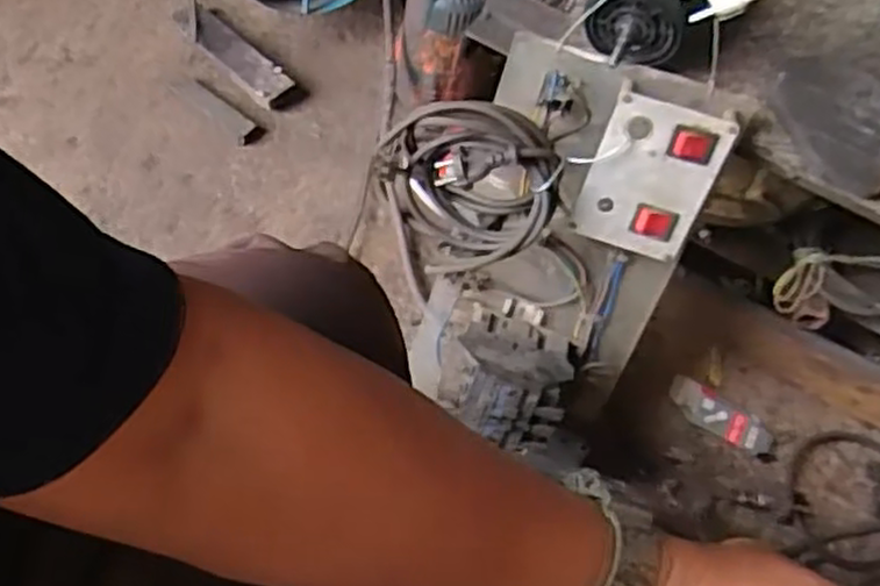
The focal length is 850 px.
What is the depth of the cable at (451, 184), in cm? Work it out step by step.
Edge pixels: (377, 174), (562, 174)
True span ~ 15.4 cm
Span in pixels = 562 - 377 = 185 px
Distance from the camera = focal length * true span / span in pixels = 850 * 15.4 / 185 = 70.8 cm
